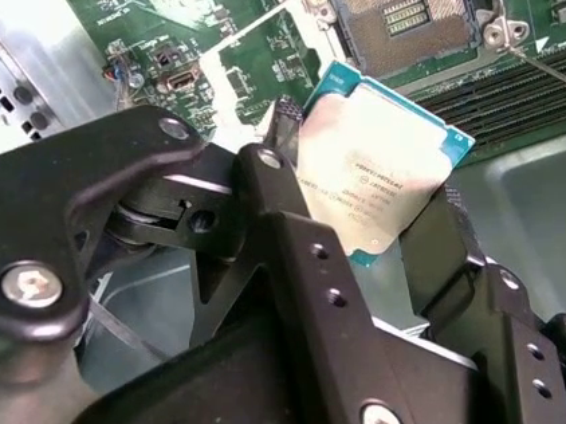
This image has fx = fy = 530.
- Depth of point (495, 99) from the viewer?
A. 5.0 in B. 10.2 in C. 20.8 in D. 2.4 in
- B.
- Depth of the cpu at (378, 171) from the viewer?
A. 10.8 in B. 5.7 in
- B.
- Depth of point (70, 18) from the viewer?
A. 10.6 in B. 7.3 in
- A.
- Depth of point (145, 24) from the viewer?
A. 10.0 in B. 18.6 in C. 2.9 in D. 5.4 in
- A.
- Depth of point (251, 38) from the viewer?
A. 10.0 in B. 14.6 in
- A.
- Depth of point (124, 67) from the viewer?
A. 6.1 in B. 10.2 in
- B.
